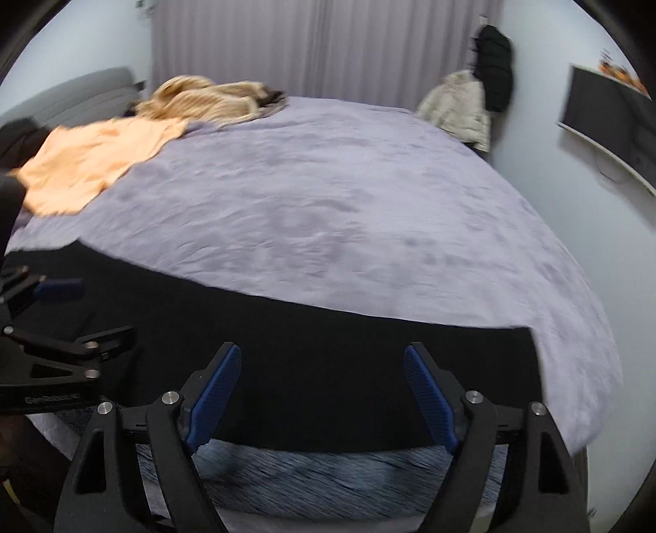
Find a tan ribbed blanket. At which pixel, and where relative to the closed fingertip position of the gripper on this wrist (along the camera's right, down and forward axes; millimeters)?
(204, 102), offset (-437, -688, 558)

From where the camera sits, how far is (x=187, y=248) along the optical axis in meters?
0.25

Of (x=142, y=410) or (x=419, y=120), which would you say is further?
(x=419, y=120)

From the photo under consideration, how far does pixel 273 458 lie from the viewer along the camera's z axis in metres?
0.11

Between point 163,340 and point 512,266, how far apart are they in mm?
388

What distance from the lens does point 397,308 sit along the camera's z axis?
0.690 ft

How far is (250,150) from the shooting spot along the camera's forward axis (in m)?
0.46

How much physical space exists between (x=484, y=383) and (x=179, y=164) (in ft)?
1.96

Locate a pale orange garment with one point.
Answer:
(94,160)

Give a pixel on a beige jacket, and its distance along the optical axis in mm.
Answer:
(455, 106), 1287 mm

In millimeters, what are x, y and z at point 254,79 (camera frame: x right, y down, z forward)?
(-503, -1467, 1376)

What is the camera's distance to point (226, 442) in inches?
4.62

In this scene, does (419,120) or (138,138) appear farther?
(419,120)

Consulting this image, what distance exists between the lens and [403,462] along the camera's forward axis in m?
0.12

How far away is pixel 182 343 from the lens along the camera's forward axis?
161mm

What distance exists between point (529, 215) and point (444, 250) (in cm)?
34.8

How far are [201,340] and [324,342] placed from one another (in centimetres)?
9.0

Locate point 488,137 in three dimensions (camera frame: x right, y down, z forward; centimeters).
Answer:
(109.5, -93.3, 120.6)

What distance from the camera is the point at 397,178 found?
0.40 metres

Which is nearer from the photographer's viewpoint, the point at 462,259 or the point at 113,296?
the point at 113,296

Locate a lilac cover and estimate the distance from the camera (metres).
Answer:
(328, 204), 0.322 metres
